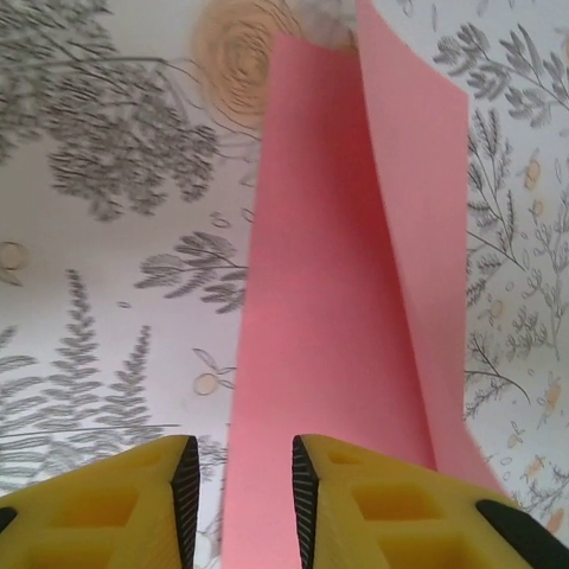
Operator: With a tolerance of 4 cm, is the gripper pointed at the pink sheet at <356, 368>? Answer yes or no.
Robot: no
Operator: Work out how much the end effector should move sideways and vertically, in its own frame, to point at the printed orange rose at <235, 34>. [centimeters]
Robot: left: 0.3 cm, up: 7.9 cm
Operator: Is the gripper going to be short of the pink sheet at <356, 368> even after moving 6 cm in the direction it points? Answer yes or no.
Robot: yes
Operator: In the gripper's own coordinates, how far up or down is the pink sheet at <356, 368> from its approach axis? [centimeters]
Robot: down: 4.2 cm
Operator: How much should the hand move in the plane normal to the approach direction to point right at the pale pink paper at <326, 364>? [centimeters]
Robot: right: 3.3 cm, down: 3.5 cm
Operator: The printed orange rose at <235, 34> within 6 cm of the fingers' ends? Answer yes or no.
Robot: no
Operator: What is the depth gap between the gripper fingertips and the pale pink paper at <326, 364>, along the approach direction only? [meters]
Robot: 0.081 m
